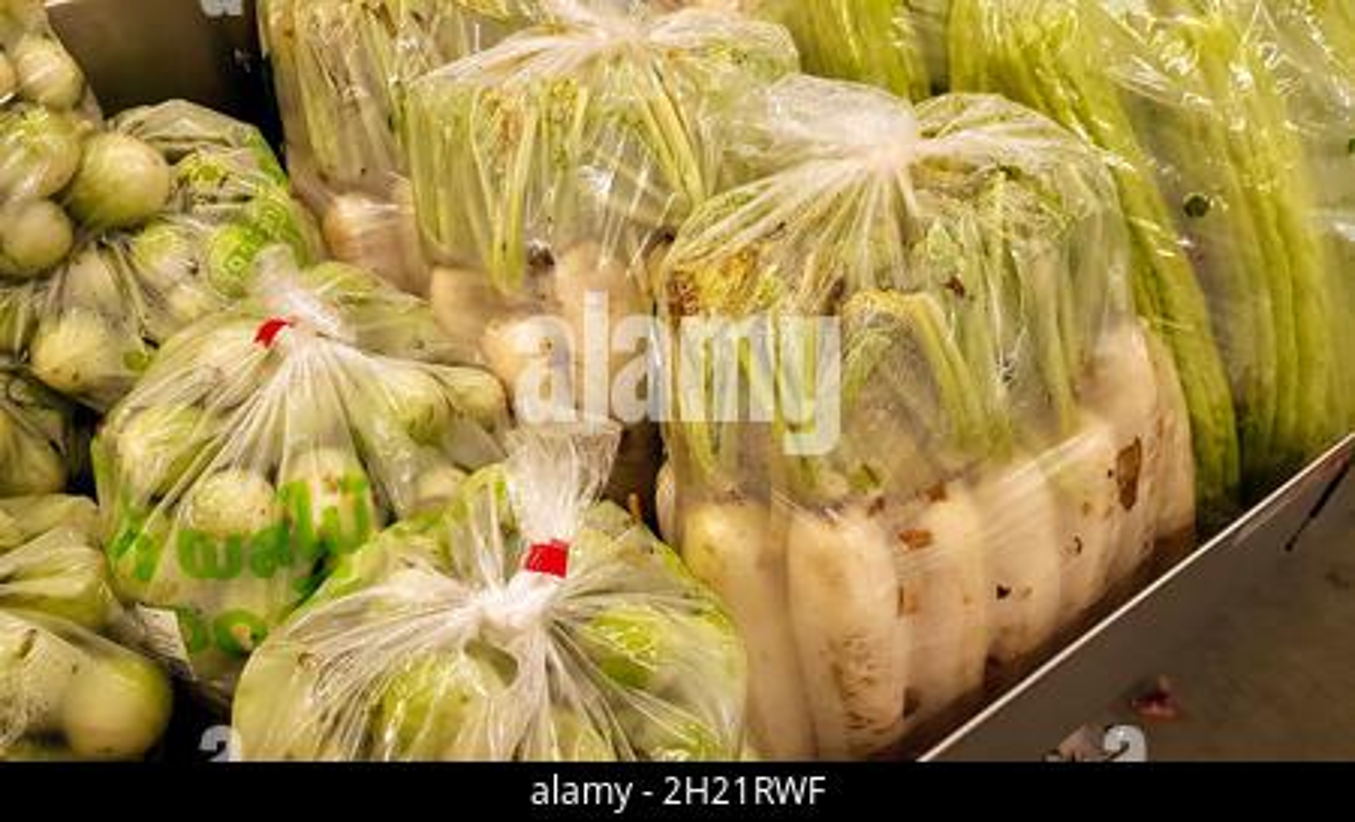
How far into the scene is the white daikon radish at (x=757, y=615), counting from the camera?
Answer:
Approximately 1.25 m
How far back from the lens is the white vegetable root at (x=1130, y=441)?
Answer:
Approximately 1.30 m
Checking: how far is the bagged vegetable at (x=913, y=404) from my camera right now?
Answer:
Approximately 1.22 m
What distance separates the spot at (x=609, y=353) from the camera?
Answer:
Approximately 1.38 m
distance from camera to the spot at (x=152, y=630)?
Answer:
Approximately 1.30 m
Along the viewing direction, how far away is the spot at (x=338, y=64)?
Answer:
Approximately 1.57 m
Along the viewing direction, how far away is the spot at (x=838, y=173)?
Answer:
Approximately 1.27 m
